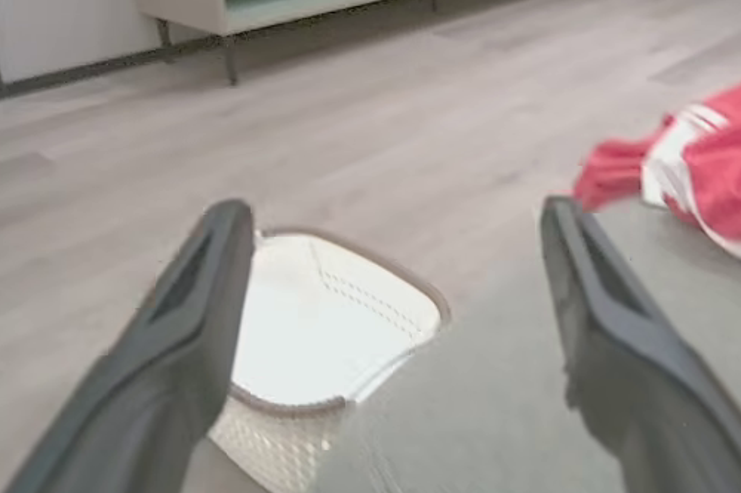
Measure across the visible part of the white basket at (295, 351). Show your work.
True span ≈ 25.2 cm
Edges: (221, 446), (371, 256)
Apparent span = √((371 − 221)² + (446 − 256)²) = 242 px
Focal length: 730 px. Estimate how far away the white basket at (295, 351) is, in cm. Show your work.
Distance = focal length × true span / apparent span = 730 × 25.2 / 242 = 76.0 cm
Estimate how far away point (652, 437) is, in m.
0.072
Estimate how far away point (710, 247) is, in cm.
41.5
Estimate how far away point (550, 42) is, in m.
2.177
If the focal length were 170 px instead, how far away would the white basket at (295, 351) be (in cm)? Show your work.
Distance = focal length × true span / apparent span = 170 × 25.2 / 242 = 17.7 cm
